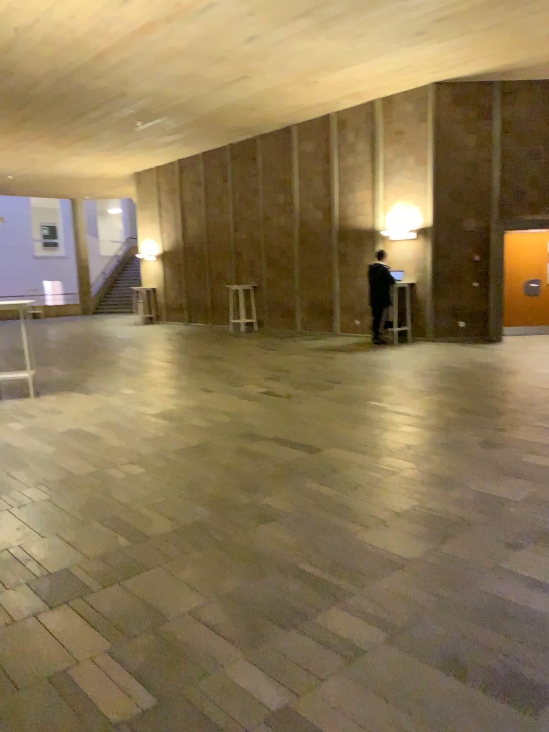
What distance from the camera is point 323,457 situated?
473 cm

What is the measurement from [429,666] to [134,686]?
1.04 m

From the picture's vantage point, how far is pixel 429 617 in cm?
250

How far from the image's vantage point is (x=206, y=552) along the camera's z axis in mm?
3158

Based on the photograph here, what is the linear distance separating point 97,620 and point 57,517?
126cm

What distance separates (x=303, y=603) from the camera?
2.62 metres

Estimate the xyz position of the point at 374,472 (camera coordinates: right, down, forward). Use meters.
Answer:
(0.72, 0.81, 4.34)

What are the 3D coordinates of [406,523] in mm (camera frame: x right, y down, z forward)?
(752, 937, 3449)

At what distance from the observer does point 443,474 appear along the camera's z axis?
4227 millimetres

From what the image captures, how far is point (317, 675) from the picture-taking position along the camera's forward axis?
2143 mm

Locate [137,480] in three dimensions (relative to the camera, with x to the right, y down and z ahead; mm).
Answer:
(-967, 870, 4328)

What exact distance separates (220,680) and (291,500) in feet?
5.69

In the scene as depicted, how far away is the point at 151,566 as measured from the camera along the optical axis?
9.96 ft

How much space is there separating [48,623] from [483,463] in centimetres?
313

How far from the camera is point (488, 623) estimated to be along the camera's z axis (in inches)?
96.9

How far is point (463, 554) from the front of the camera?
3.06 meters

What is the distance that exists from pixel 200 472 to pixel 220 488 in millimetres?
428
